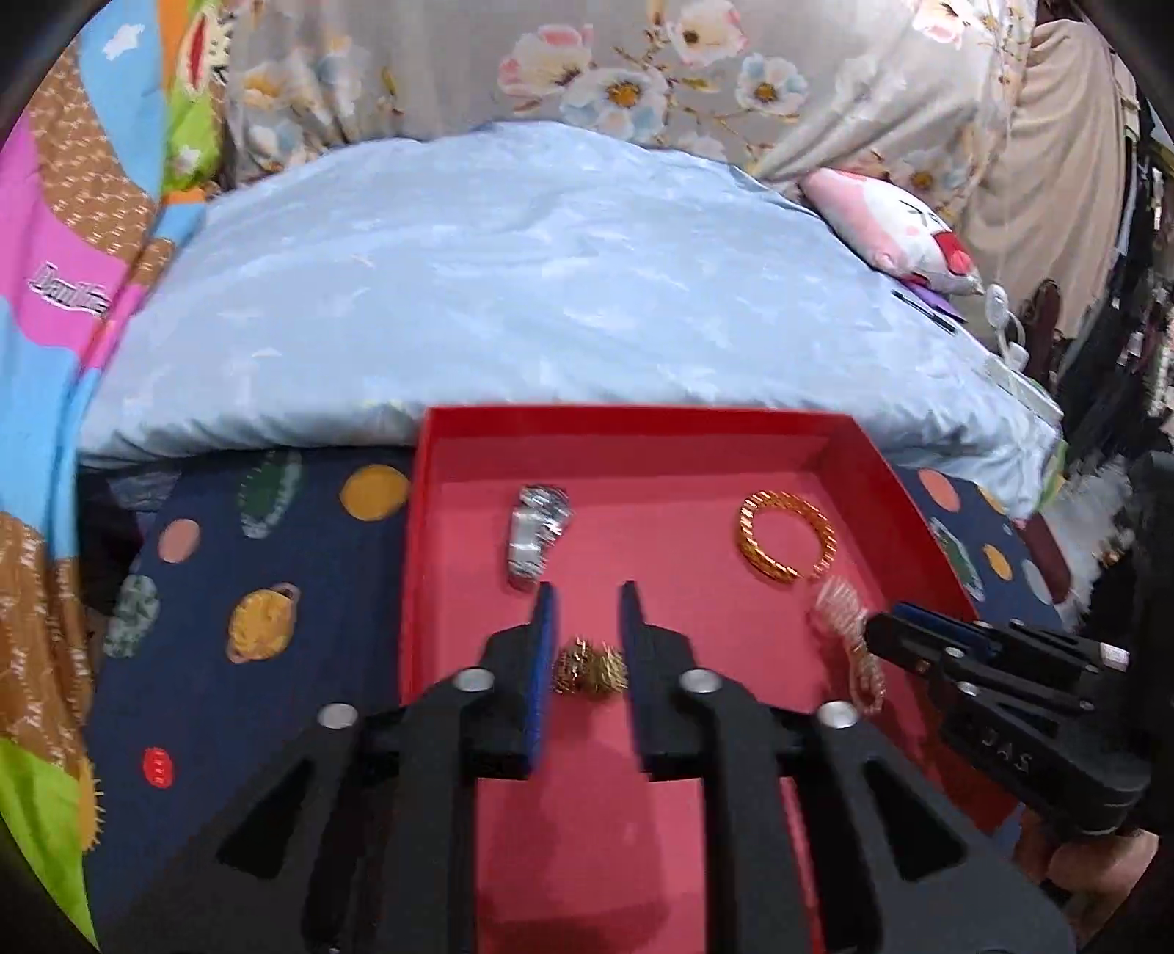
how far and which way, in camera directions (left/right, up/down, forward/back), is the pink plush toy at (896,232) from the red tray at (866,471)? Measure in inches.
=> 17.2 inches to the right, 18.6 inches up, 15.8 inches forward
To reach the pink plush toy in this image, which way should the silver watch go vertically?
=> Up
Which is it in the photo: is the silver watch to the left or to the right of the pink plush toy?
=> Left
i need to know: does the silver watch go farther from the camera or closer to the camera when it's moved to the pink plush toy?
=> Farther
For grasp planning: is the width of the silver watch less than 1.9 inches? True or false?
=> True
